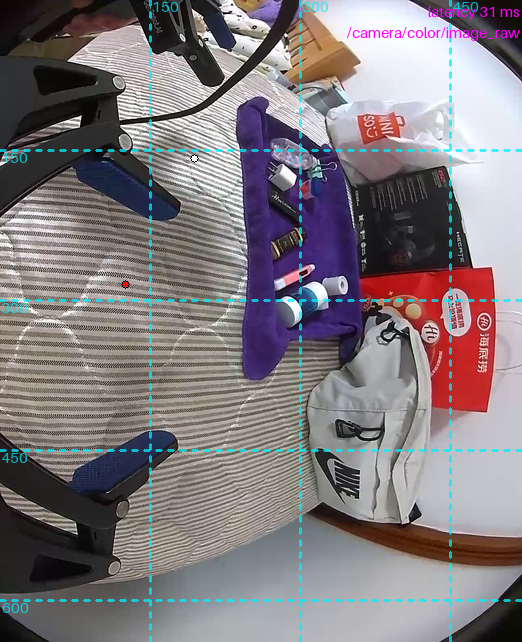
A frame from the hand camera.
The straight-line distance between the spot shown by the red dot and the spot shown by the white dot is 0.17 metres.
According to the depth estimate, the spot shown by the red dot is 0.20 metres from the camera.
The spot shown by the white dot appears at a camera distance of 0.24 metres.
